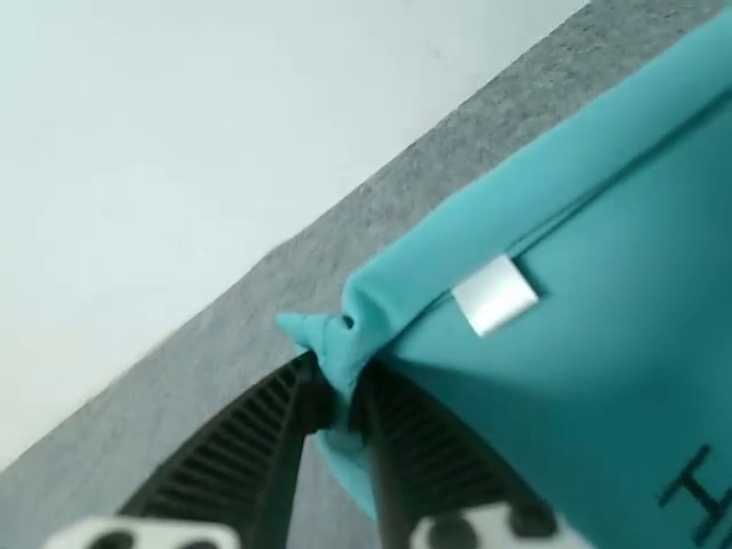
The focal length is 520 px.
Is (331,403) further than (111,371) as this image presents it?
No

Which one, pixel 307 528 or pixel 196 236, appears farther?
pixel 196 236

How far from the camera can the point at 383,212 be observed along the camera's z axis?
34.5cm

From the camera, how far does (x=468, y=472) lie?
8.7cm

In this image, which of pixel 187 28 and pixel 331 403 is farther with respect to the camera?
pixel 187 28

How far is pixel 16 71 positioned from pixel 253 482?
28.2 cm

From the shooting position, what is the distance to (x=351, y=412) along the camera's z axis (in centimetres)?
12.1

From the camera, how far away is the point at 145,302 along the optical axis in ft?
1.29

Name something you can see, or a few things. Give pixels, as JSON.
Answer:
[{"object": "small white tag", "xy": [494, 295]}]

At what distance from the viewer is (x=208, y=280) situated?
397 millimetres

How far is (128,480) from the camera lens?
0.37 m

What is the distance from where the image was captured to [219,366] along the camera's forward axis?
0.37 m

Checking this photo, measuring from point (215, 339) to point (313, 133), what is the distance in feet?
0.55

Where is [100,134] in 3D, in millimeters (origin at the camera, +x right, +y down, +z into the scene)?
(-154, -83, 302)

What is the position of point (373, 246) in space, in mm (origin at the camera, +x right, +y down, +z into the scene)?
(6, -19, 335)

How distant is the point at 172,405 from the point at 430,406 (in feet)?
1.05

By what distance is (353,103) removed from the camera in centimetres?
33.5

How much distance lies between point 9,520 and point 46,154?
328mm
